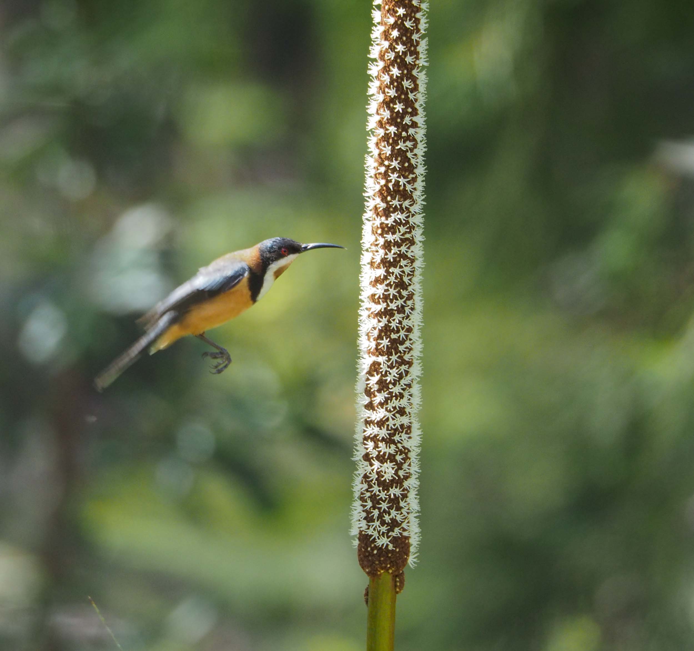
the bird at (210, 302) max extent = 15.2 cm
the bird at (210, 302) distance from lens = 70.2 cm
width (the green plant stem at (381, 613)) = 1.2 cm
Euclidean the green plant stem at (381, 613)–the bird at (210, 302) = 20.3 cm
